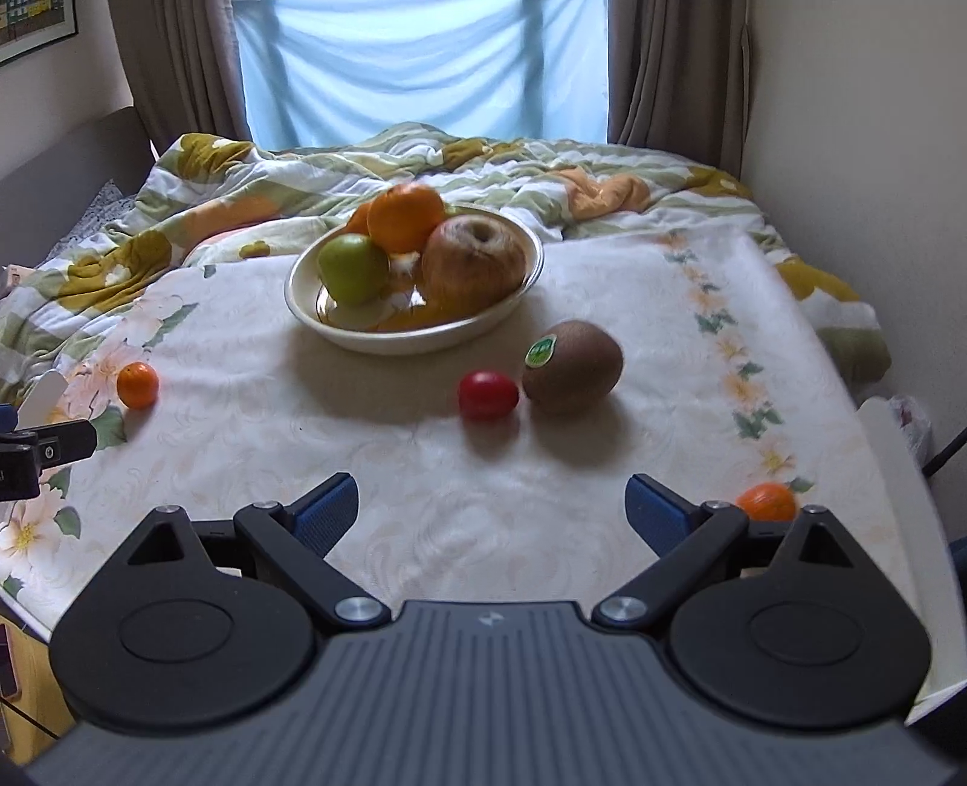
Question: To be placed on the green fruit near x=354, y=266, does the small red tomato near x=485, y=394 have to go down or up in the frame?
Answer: Up

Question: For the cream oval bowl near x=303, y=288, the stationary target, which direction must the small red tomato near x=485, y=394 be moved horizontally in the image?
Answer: Left

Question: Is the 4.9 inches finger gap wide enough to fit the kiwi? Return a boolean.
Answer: True

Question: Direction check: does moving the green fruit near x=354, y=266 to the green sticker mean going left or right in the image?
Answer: Right

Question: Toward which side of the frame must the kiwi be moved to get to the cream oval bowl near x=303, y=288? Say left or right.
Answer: Left

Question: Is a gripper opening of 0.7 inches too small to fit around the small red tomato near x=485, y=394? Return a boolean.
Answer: True

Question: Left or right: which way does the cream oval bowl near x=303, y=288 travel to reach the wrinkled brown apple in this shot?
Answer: Right

